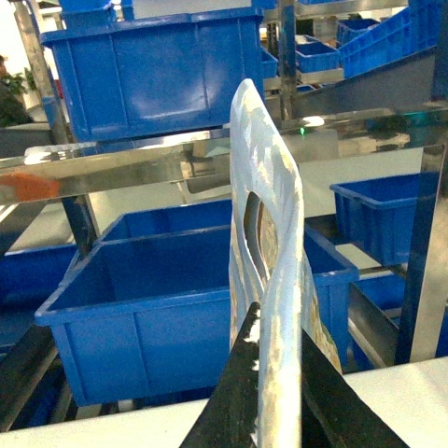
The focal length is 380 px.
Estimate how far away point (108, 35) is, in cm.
57.2
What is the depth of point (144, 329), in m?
0.542
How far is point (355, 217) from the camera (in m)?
1.050
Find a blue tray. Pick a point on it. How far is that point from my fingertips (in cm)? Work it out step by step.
Where the fingertips would meet: pixel (265, 317), depth: about 10.0 cm
Blue tray: pixel (170, 75), depth: about 60.4 cm
Forward = object depth - fingertip depth = 60.4 - 10.0 = 50.4 cm
Right of the fingertips: about -11.0 cm
Down from the fingertips: about -27.6 cm
Distance = sqrt(forward^2 + right^2 + down^2) = sqrt(50.4^2 + (-11.0)^2 + (-27.6)^2) = 58.5 cm
